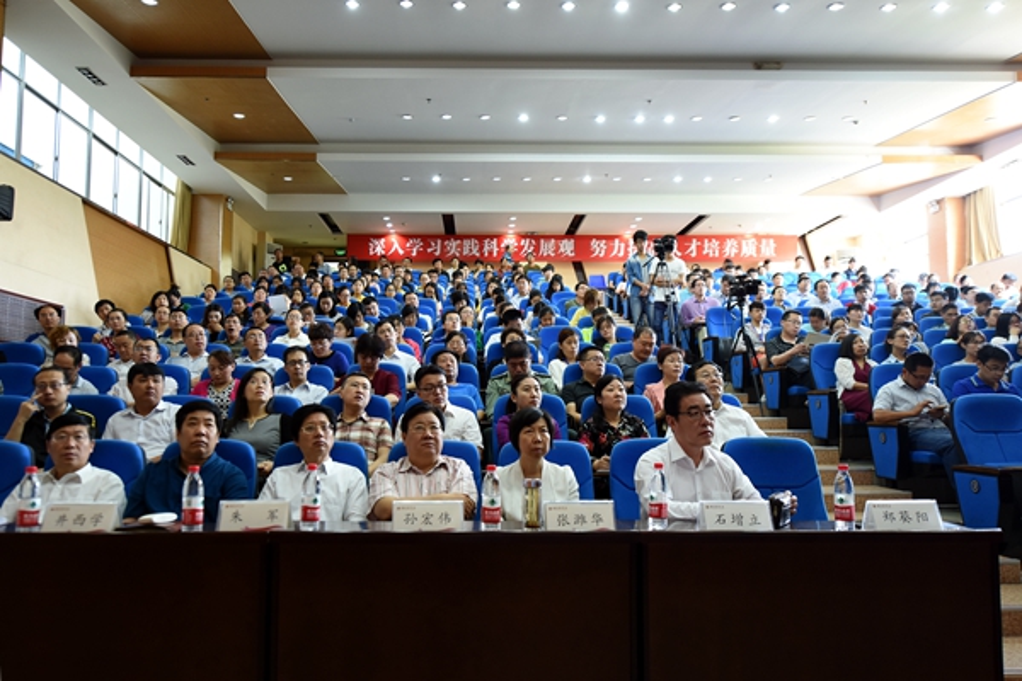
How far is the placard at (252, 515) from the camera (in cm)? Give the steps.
Edge pixels: (218, 516), (290, 514)
Actual span ~ 22.2 cm
Span in pixels = sqrt((290 - 218)**2 + (516 - 514)**2) = 72 px
Focal length ~ 680 px
Distance from the camera = focal length * actual span / span in pixels = 680 * 22.2 / 72 = 209.7 cm
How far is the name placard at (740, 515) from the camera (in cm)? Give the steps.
Edge pixels: (699, 515), (771, 515)
Actual span ~ 22.1 cm
Span in pixels = 771 - 699 = 72 px
Distance from the camera = focal length * actual span / span in pixels = 680 * 22.1 / 72 = 208.7 cm
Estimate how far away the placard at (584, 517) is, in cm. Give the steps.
Edge pixels: (544, 517), (613, 514)
Actual span ~ 23.3 cm
Span in pixels = sqrt((613 - 544)**2 + (517 - 514)**2) = 69 px
Distance from the camera = focal length * actual span / span in pixels = 680 * 23.3 / 69 = 229.6 cm
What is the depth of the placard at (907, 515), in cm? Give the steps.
Edge pixels: (863, 515), (940, 515)
Actual span ~ 23.9 cm
Span in pixels = 940 - 863 = 77 px
Distance from the camera = focal length * actual span / span in pixels = 680 * 23.9 / 77 = 211.1 cm
